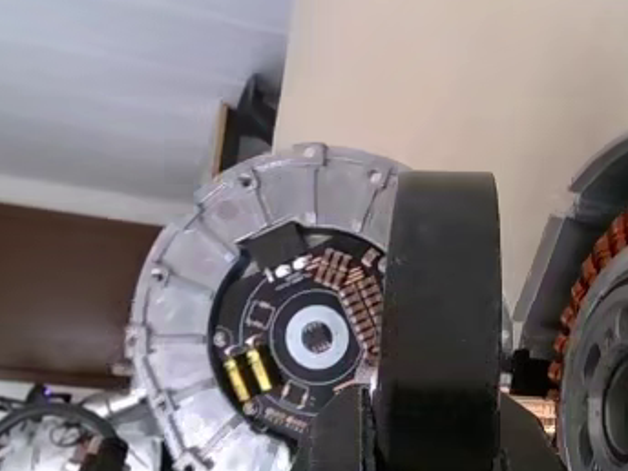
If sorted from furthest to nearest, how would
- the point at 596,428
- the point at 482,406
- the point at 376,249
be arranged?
the point at 376,249 → the point at 596,428 → the point at 482,406

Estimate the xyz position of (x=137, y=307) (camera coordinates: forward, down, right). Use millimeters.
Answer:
(152, 15, -37)

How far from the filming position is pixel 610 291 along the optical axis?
127mm

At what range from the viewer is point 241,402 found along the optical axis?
15.3 centimetres

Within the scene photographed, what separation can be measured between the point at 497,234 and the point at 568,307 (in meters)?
0.065

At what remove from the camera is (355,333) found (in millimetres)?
155

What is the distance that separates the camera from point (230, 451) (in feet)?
0.492

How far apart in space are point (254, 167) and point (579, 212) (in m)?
0.066

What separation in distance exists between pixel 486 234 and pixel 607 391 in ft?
0.185

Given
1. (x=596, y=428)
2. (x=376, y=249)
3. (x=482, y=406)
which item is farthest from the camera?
(x=376, y=249)

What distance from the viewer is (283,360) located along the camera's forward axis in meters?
0.155

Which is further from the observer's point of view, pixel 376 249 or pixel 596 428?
pixel 376 249

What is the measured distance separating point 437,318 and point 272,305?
0.261 ft

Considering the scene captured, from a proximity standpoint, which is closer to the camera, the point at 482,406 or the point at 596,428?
the point at 482,406

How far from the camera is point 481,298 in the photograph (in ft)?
0.264

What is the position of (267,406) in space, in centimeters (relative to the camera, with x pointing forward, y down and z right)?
(15.3, 3.7, -1.0)

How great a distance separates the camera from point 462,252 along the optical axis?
0.280 ft

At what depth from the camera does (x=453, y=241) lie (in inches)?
3.42

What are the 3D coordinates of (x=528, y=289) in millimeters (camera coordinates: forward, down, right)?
(146, 11, 44)

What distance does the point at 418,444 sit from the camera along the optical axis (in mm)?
73

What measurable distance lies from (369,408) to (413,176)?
0.033 metres
